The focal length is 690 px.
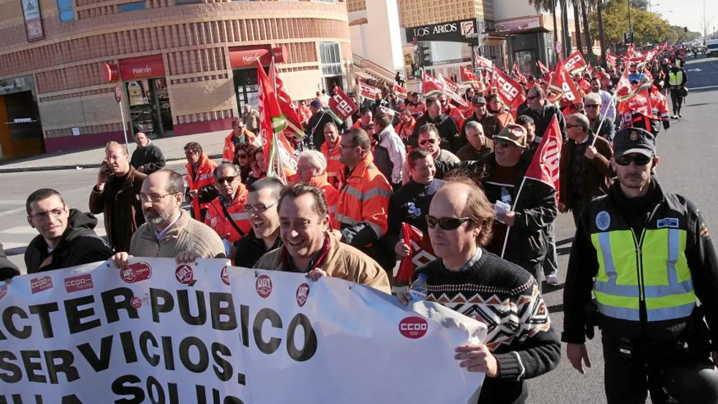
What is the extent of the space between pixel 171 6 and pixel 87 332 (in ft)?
104

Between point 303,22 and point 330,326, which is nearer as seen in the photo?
point 330,326

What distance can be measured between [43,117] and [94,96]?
166 inches

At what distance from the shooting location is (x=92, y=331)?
12.7ft

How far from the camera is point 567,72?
12100mm

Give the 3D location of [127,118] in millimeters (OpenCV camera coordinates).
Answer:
(-11417, -4104, 34293)

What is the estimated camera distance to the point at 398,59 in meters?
55.0

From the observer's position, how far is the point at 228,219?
19.8ft

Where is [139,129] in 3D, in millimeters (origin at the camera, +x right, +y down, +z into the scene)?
(-10648, -3533, 33760)

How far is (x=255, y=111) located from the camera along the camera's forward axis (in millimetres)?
12642

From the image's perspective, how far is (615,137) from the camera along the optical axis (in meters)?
3.56

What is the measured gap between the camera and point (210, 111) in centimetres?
3436

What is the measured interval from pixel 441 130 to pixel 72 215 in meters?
7.47

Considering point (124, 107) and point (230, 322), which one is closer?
point (230, 322)

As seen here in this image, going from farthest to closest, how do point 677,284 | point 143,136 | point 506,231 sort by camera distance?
point 143,136 → point 506,231 → point 677,284

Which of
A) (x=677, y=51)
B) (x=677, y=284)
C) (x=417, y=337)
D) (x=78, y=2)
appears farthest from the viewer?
(x=677, y=51)

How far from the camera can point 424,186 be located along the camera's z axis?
5418 mm

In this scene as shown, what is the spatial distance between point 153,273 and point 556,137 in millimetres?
3375

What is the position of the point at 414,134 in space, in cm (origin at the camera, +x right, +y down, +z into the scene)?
(99, -120, 1229)

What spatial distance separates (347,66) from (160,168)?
106ft

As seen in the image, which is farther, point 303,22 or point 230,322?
point 303,22

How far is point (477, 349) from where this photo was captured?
2581 millimetres

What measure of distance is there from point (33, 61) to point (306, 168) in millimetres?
36168
